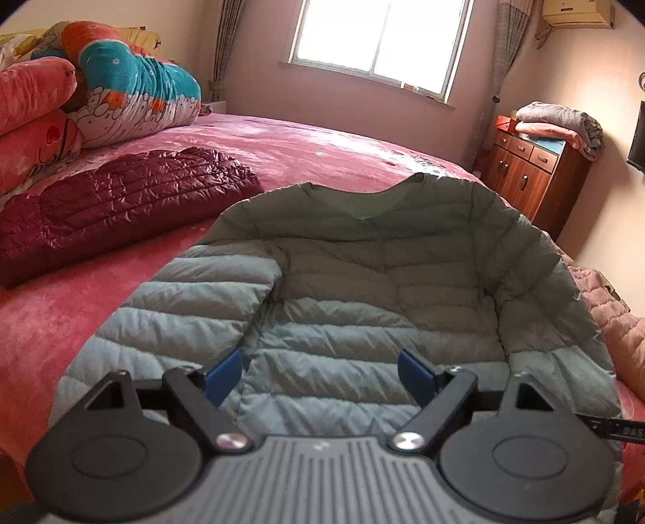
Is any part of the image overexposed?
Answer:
Yes, the window is blown out to plain white by the bright light outside.
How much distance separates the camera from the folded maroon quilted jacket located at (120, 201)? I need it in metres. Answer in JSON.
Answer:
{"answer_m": 0.372}
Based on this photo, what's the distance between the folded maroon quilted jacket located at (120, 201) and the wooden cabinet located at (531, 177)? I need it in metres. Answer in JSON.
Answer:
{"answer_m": 2.077}
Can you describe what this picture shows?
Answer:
A gripper is in front of a grey-green quilted jacket spread out on a bed with a pink cover, with a rolled or folded maroon quilted item and a pile of pillows or bedding behind it, in a bedroom with a window and a brown cabinet.
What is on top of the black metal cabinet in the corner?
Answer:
The cabinet is brown and looks wooden, not black metal, and it has folded fabric and a small red box on top.
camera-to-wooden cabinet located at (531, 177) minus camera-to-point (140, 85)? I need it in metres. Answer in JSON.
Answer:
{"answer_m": 0.836}
